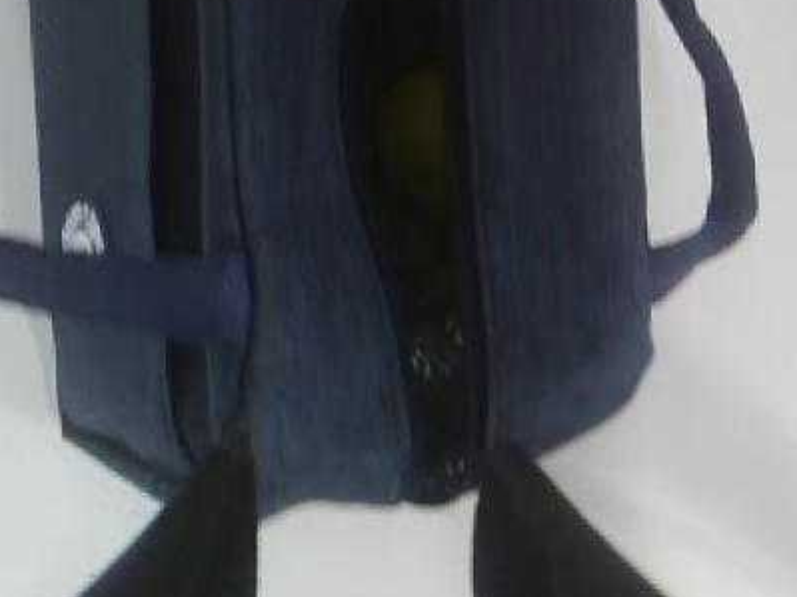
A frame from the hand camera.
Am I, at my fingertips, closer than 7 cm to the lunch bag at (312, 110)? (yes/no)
No.
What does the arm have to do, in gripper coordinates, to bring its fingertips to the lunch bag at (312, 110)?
Left by 1.2 cm; up by 2.8 cm; forward by 11.7 cm.
